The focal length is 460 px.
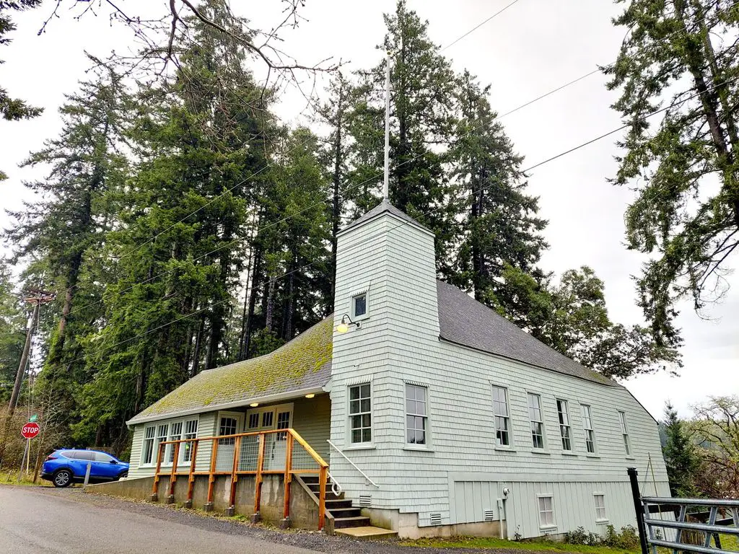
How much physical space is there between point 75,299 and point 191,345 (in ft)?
30.0

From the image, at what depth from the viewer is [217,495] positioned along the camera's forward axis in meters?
11.2

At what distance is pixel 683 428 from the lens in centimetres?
2723

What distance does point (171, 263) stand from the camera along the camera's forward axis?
22266mm

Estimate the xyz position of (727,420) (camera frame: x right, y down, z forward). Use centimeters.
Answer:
(1702, 680, 2181)

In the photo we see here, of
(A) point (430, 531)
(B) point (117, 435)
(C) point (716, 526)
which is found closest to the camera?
(C) point (716, 526)

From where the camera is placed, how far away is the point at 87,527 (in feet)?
27.4

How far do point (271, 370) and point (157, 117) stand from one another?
17456 millimetres

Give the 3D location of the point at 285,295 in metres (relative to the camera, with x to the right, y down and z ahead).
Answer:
(-5.27, 1.15, 28.80)

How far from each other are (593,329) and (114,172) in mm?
29386

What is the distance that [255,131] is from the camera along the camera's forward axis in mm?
27250

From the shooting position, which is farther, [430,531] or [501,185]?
[501,185]

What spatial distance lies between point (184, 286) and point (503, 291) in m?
18.2

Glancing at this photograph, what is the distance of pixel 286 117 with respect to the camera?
6.93 meters

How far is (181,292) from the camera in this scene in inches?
928

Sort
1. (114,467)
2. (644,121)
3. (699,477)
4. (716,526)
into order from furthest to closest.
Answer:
(699,477) > (114,467) > (644,121) > (716,526)

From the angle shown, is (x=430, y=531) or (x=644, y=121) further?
(x=644, y=121)

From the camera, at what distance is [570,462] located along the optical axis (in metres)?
14.3

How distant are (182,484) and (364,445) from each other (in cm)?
600

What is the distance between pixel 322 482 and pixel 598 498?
10.9 m

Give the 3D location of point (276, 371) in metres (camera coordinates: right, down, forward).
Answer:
(-2.86, 2.90, 14.05)

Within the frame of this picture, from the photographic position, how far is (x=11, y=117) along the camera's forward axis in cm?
640
